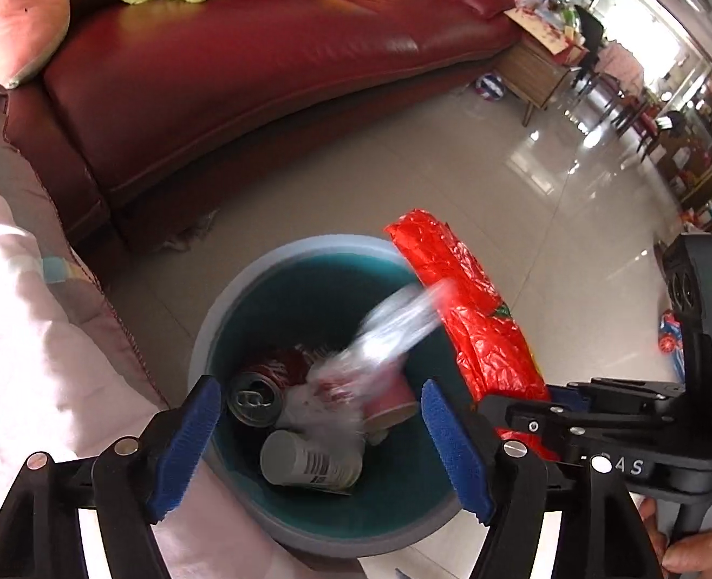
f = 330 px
From the look of it, point column 119, row 402 is 11.9 centimeters from the camera.
Going straight from point column 315, row 502 to point column 494, row 162 covers 128.3 centimeters.
The straight-line distance between point column 270, row 132 and point column 213, row 278 is 32.2 centimeters.
Point column 270, row 132 has a depth from the camera of 51.4 centimeters.
The camera is separated from point column 556, row 241 by 109.7 centimeters.
In the comparison between point column 555, row 240 and point column 213, row 278, the closer to the camera is point column 213, row 278.
